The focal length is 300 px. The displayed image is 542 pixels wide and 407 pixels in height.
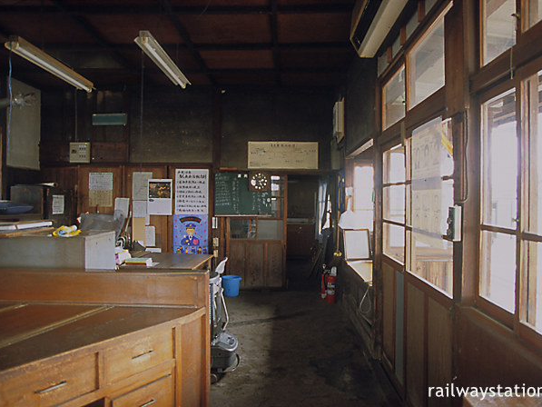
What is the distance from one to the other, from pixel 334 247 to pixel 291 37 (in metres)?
3.43

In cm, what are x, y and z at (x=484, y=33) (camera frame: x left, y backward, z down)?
(-112, -154, -89)

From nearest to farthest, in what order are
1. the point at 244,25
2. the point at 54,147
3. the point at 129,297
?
the point at 129,297 < the point at 244,25 < the point at 54,147

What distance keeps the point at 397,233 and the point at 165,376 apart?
2.31m

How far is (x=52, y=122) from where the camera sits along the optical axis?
5.66m

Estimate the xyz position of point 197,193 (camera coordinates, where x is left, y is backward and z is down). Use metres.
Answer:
(1.40, -5.64, -0.20)

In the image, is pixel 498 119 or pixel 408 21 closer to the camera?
pixel 498 119

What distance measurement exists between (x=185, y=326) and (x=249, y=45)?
374 cm

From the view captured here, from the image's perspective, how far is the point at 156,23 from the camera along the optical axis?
11.8ft

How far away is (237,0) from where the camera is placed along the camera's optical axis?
3.20 metres

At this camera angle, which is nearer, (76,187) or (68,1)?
(68,1)

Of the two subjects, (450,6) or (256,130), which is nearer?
(450,6)

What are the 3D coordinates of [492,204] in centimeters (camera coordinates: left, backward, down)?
(-114, -151, 1)

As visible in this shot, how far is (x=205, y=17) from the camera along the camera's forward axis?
3.49 meters

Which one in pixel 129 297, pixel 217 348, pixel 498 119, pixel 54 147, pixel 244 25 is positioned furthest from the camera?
pixel 54 147

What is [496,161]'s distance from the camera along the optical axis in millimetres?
1497

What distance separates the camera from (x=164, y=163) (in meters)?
5.61

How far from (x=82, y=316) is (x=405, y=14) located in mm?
3159

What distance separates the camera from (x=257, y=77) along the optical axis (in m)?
5.19

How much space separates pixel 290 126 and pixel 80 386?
16.4 ft

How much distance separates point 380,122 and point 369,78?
682 mm

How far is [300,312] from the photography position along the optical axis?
14.9 feet

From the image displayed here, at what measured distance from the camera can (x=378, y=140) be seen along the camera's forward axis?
9.89ft
